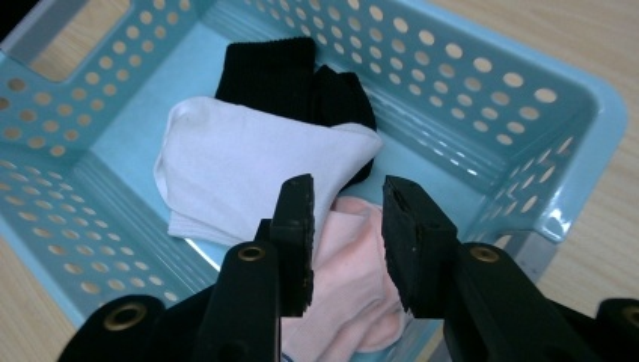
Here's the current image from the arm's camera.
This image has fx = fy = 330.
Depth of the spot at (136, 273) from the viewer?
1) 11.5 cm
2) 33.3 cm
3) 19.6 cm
3
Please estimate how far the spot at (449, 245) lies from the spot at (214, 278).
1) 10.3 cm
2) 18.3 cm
2
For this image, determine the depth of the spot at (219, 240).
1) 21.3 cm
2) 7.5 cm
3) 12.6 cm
1
